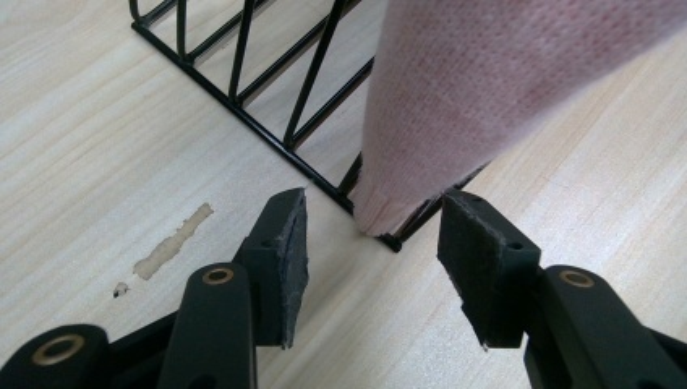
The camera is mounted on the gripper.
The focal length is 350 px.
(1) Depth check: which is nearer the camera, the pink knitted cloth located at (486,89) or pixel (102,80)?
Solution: the pink knitted cloth located at (486,89)
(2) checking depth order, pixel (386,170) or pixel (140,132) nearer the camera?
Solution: pixel (386,170)
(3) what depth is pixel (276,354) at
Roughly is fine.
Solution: 14 cm
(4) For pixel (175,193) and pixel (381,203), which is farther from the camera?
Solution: pixel (175,193)
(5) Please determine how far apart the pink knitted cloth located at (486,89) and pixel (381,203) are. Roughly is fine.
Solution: 6 cm
